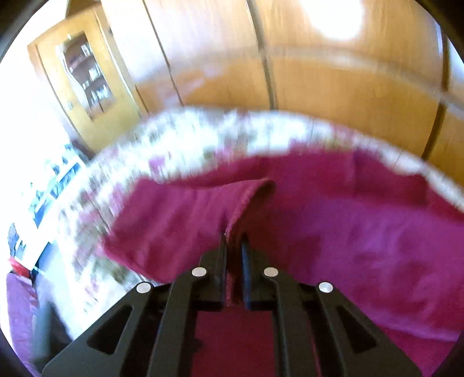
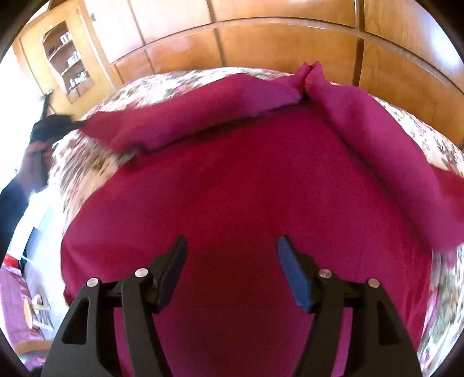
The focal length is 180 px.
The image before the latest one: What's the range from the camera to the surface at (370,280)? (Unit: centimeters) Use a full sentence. The z-distance from the camera to the surface at (370,280) is 11.9 centimeters.
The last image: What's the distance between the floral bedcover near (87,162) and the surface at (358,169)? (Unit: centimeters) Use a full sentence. A straight line from the floral bedcover near (87,162) to the surface at (358,169) would be 48.2 centimeters long.
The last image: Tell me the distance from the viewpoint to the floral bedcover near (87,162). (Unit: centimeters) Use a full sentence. The estimated depth of the floral bedcover near (87,162) from the camera is 29.7 centimeters.
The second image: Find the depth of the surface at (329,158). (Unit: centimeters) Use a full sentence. The surface at (329,158) sits 17.1 centimeters from the camera.
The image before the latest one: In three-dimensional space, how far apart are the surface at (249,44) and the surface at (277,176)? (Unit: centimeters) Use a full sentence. Measured point to point, the surface at (249,44) and the surface at (277,176) are 33.5 centimeters apart.
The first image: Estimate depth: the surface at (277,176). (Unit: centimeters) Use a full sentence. The depth of the surface at (277,176) is 21.5 centimeters.
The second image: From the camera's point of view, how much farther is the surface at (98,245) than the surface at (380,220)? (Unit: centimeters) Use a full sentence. The distance from the camera to the surface at (98,245) exceeds that to the surface at (380,220) by 2.4 centimeters.
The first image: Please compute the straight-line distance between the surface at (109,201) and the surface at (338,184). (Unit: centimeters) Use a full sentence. The 3D distance between the surface at (109,201) and the surface at (338,184) comes to 40.4 centimeters.
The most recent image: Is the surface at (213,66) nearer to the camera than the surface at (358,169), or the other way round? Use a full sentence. The nearer to the camera, of the surface at (358,169) and the surface at (213,66), is the surface at (358,169).
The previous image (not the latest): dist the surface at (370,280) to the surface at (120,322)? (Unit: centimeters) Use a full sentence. Taking depth into account, the surface at (370,280) and the surface at (120,322) are 19.6 centimeters apart.
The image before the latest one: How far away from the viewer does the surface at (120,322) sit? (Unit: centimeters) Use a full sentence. As far as I can tell, the surface at (120,322) is 4.9 centimeters from the camera.
